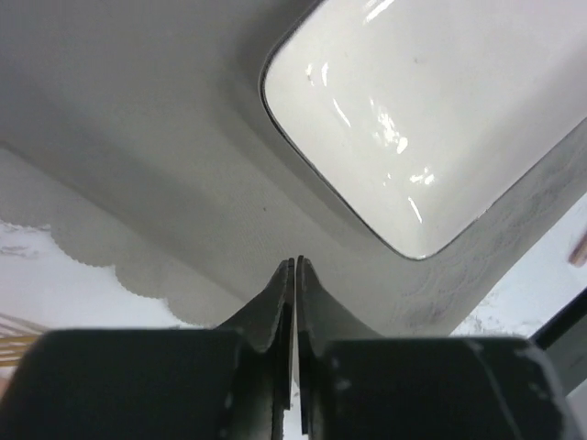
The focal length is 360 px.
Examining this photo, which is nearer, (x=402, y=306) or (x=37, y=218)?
(x=37, y=218)

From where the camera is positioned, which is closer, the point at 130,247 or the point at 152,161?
the point at 152,161

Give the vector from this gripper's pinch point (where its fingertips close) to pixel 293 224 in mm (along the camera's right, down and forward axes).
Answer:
(-1, -17, 64)

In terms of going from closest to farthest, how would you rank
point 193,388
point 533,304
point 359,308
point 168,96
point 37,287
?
point 193,388
point 168,96
point 37,287
point 359,308
point 533,304

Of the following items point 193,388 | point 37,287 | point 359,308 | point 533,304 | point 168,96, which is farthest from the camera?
point 533,304

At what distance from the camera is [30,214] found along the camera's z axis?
17.3cm

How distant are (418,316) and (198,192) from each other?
18.6cm

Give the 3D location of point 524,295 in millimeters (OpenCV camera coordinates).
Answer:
(210, 70, 333)

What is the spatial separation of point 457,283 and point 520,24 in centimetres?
17.5

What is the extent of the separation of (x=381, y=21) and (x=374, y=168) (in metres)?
0.071

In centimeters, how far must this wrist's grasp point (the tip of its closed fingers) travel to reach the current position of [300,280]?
3.6

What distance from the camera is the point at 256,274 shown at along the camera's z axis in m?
0.218

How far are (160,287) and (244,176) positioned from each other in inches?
3.28

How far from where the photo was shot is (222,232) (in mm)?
201

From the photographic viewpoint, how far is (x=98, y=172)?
166mm

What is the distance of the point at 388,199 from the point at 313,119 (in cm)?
6.5

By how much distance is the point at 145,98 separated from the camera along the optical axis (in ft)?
0.525

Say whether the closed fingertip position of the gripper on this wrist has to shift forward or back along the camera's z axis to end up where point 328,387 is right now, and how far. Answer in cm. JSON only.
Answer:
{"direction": "back", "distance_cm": 11.5}

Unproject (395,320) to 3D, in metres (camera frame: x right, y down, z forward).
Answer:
(0.072, 0.073, 0.265)

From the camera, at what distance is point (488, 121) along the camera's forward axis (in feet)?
0.703

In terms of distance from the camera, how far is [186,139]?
17.4 centimetres

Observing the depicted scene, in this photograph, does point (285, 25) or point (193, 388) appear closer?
point (193, 388)

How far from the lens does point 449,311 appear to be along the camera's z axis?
0.297 meters

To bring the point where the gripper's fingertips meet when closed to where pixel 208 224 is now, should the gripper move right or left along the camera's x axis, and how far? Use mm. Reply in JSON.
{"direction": "left", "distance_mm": 47}

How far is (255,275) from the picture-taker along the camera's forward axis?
21.8 cm

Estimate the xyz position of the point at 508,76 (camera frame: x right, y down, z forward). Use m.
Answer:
(0.120, -0.083, 0.204)

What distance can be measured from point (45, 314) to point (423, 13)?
0.837 feet
